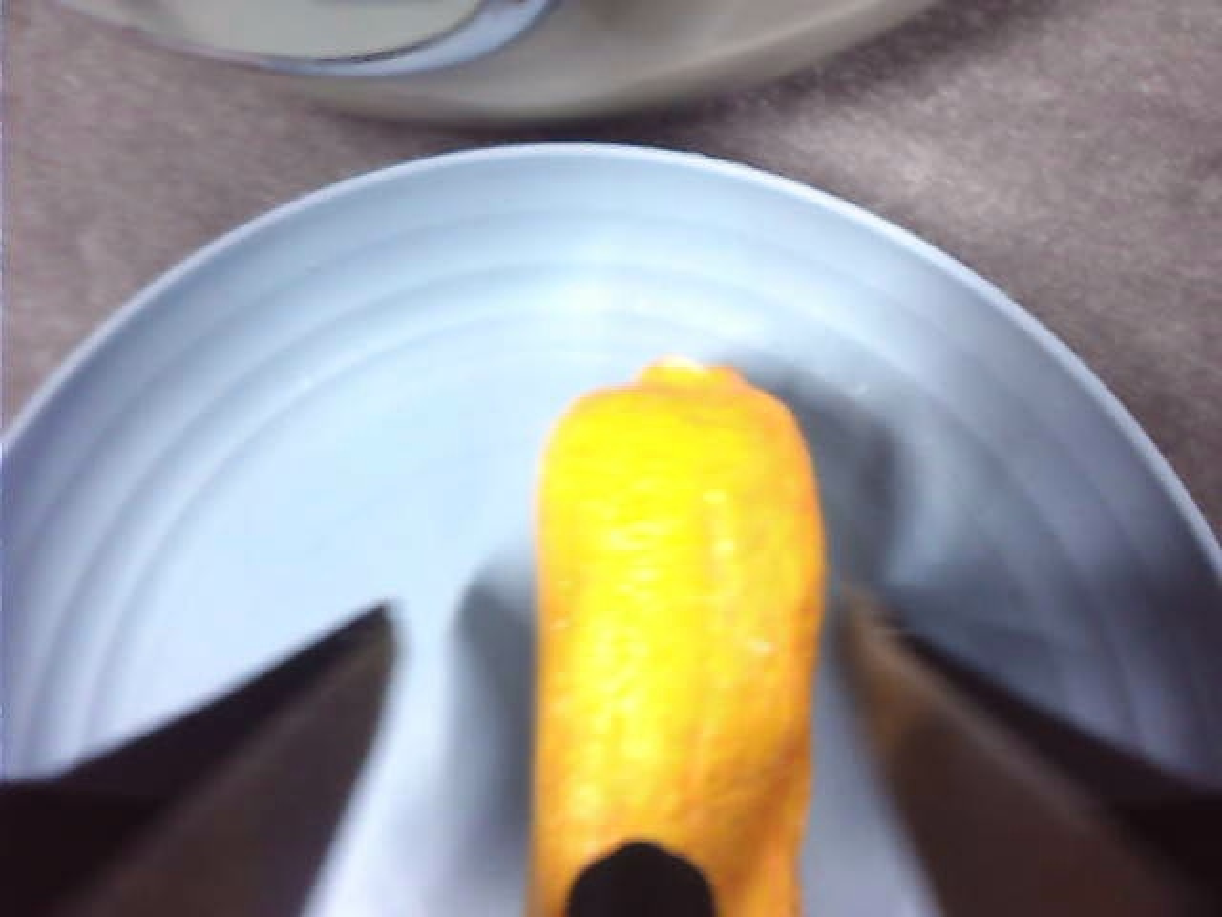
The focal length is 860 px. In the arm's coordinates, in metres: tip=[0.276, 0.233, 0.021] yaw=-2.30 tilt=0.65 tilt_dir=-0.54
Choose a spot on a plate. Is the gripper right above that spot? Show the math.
Plate: pixel (294, 440)
Where the gripper would land: (625, 622)
Offset right in the image ~ -0.059 m
Offset up in the image ~ 0.032 m
Image right, in the arm's axes = (cos(yaw), sin(yaw)) = (cos(-2.30), sin(-2.30)) = (-0.666, -0.746)
Image up, in the arm's axes = (-sin(yaw), cos(yaw)) = (0.746, -0.666)
Move = offset right * image right + offset up * image up = -0.059 * (-0.666, -0.746) + 0.032 * (0.746, -0.666) = (0.063, 0.023) m
Goal = tip + move = (0.276, 0.233) + (0.063, 0.023) = (0.339, 0.256) m
Length of the move = sqrt(0.063**2 + 0.023**2) = 0.067 m
Lined up (within 0.02 m)? 0.067 >= 0.02, so no
